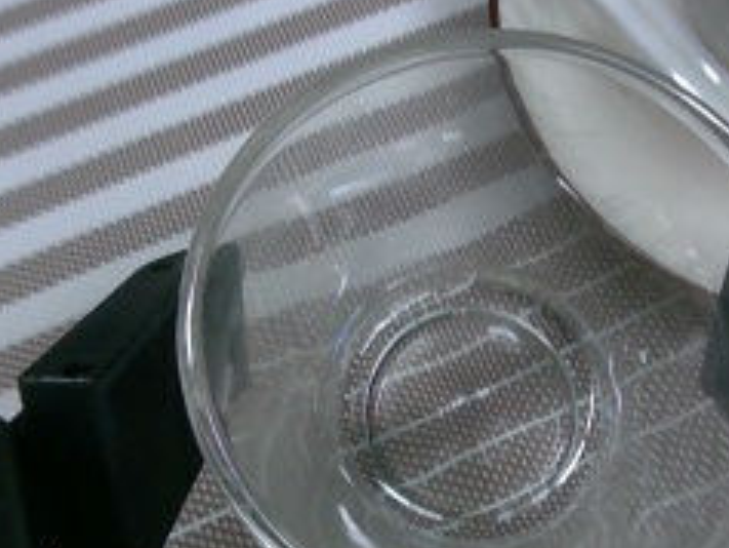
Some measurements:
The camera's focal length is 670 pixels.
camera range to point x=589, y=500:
5.3 in
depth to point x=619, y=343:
5.5 in
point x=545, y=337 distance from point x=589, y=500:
1.4 in
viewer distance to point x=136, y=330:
3.1 in
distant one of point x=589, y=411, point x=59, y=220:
Point x=59, y=220
